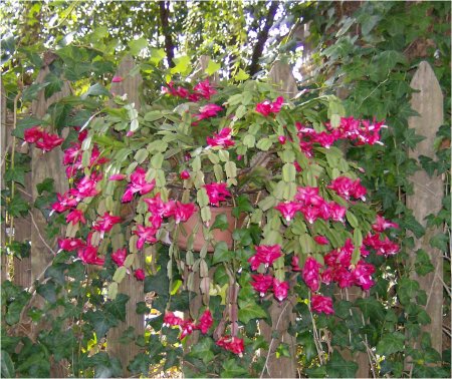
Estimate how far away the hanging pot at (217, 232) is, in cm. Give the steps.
Edge pixels: (178, 228), (239, 228)
Physical size ≈ 18.3 cm
Apparent size = 239 − 178 = 61 px
Focal length ≈ 570 px
Distance from the camera = focal length × physical size / apparent size = 570 × 18.3 / 61 = 171.0 cm
